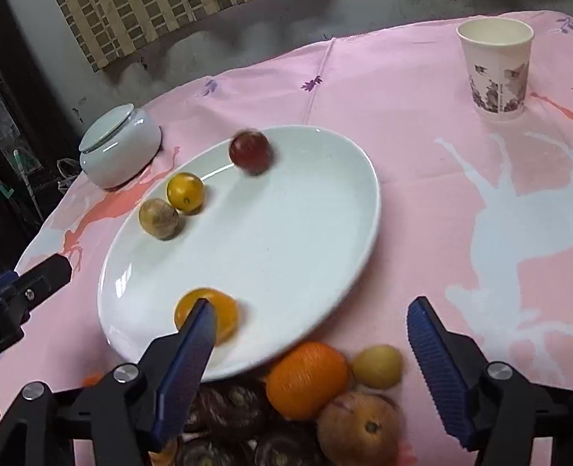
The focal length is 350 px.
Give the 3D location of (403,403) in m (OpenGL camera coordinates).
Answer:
(0.062, -0.094, -0.165)

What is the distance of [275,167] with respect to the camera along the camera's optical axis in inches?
13.04

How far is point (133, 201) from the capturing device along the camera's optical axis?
1.377 feet

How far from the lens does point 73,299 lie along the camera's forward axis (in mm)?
340

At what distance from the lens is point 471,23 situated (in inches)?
9.58

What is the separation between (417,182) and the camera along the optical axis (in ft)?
0.854

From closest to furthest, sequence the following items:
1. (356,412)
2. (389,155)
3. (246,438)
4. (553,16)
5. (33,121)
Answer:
(356,412) < (246,438) < (389,155) < (553,16) < (33,121)

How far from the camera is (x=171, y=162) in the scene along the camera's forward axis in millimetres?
451

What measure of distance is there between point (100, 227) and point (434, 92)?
44.4cm

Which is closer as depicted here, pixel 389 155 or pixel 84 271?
pixel 389 155

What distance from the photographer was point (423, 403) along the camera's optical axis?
0.160 m

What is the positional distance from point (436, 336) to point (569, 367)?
121mm

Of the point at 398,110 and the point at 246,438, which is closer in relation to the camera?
the point at 246,438

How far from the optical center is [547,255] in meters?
0.172

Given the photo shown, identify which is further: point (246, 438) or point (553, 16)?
point (553, 16)

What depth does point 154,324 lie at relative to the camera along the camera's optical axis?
264 mm

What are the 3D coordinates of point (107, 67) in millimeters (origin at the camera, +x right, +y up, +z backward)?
(-711, 625, -1100)

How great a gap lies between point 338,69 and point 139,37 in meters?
0.835

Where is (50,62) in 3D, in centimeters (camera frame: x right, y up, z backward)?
(-104.1, 71.0, -110.4)

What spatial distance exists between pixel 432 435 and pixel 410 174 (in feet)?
0.656

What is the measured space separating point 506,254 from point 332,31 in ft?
3.023

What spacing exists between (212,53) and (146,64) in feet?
0.898

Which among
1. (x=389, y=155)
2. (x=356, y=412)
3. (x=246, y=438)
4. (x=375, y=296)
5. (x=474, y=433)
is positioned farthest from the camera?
(x=389, y=155)
